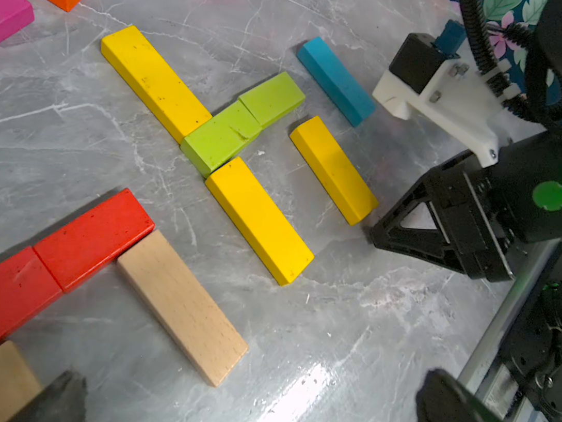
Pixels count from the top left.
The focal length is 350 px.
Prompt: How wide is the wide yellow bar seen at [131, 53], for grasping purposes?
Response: 3.2 cm

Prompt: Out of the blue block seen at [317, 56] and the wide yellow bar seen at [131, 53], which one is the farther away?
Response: The blue block

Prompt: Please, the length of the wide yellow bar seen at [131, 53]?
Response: 8.9 cm

